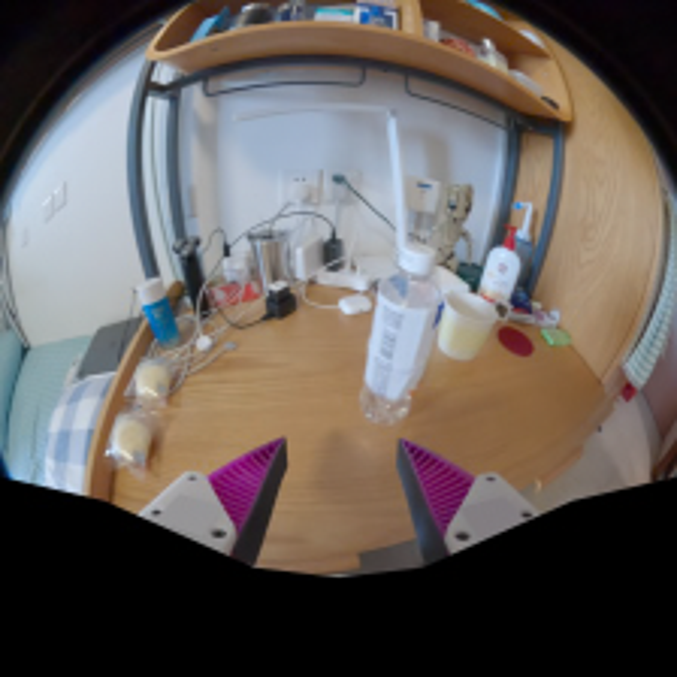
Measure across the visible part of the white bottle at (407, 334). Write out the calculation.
Actual size ≈ 5.2 cm
Endpoints: (374, 329), (434, 339)
Apparent size = √((434 - 374)² + (339 - 329)²) = 61 px
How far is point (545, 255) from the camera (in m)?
0.481
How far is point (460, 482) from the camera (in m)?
0.090
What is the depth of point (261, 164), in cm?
46.2
